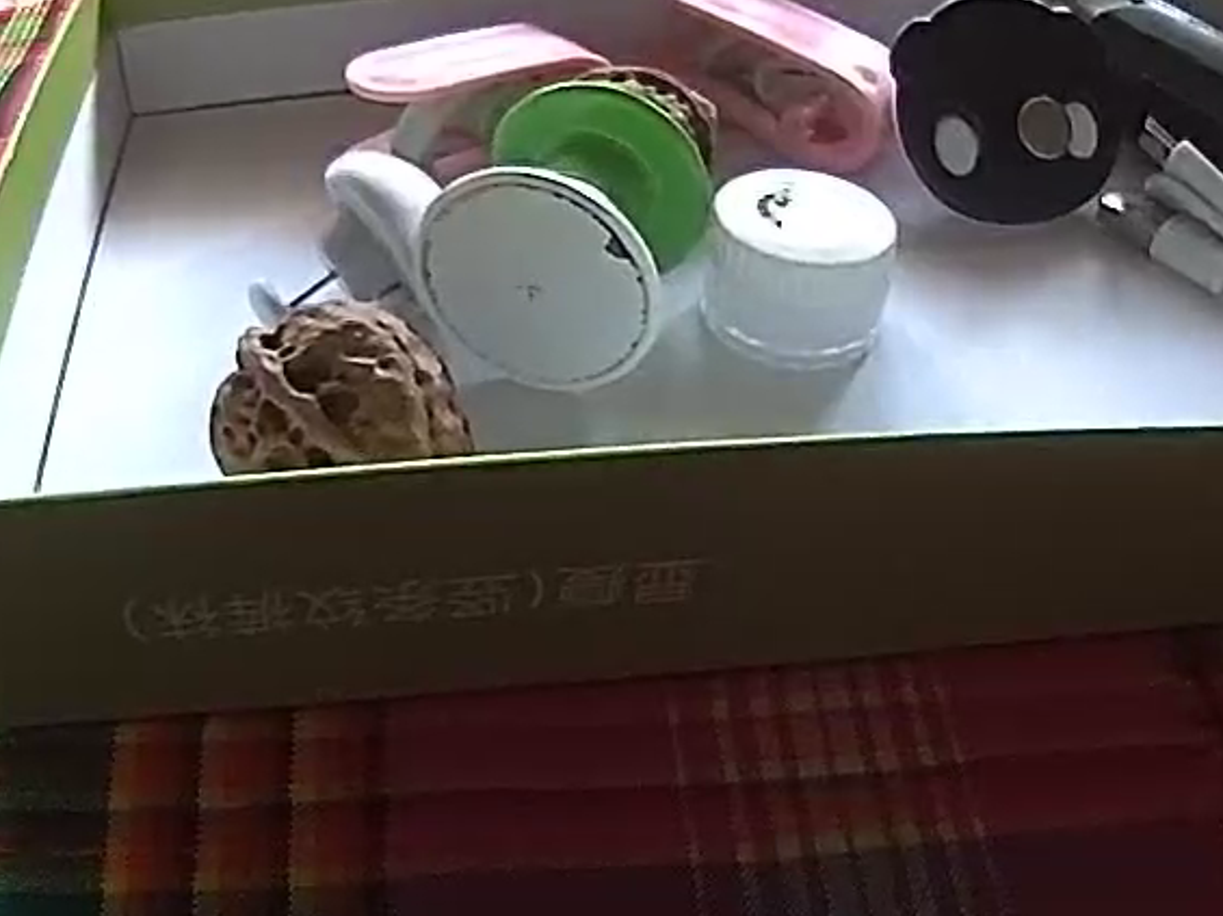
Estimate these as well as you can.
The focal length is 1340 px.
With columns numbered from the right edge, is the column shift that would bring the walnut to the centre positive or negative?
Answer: Negative.
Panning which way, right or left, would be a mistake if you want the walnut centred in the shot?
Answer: Right.
